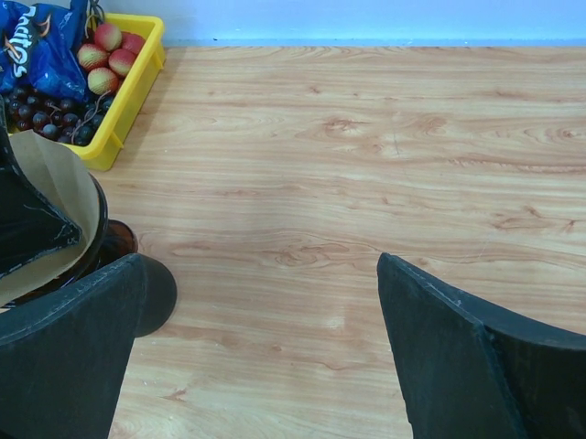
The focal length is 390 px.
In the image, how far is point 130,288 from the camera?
0.129 metres

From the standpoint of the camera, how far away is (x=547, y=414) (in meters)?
0.065

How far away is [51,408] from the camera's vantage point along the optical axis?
8.1cm

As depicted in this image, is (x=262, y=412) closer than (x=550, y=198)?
Yes

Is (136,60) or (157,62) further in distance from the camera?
(157,62)

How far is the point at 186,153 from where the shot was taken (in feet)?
1.705

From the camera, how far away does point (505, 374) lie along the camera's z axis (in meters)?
0.074

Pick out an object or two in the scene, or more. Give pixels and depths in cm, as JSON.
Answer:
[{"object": "filter", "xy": [60, 183], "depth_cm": 25.5}]

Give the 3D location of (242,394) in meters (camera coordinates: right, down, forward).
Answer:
(-0.051, 0.174, 0.387)

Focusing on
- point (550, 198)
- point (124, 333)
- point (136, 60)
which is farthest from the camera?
point (136, 60)

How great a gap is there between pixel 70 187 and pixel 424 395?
9.68 inches

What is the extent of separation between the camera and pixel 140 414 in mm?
380

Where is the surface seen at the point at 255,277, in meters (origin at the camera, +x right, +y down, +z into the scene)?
(-0.043, 0.065, 0.440)

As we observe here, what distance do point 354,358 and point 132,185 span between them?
34.4cm

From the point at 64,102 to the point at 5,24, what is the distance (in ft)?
0.435

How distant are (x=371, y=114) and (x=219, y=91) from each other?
0.720 ft

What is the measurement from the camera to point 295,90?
559mm

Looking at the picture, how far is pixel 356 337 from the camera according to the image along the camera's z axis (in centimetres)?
40.8
